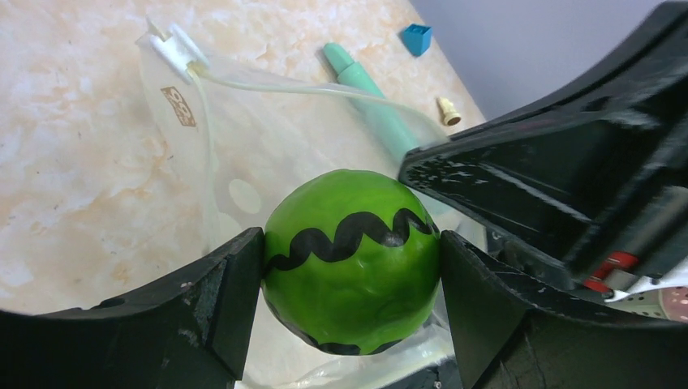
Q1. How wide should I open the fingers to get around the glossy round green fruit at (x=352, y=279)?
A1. I'd put it at 68 mm.

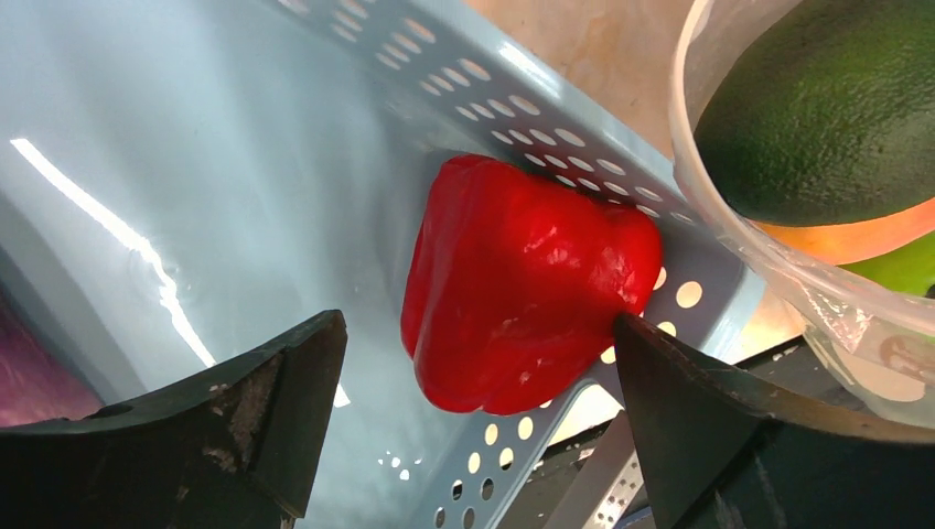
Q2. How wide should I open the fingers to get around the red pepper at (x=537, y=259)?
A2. I'd put it at 69 mm.

